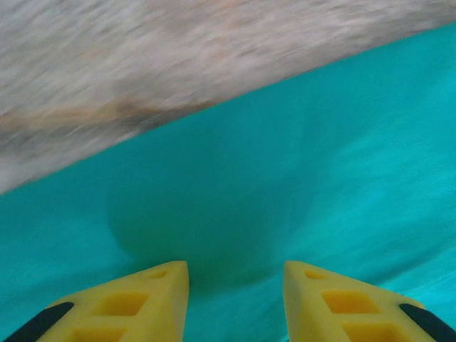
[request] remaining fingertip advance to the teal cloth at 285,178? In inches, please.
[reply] about 0.6 in
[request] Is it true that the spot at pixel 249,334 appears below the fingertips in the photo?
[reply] yes
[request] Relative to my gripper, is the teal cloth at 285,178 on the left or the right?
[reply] right
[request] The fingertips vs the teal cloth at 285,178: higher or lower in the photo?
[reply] lower
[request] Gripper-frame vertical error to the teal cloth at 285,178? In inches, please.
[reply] up: 1.1 in
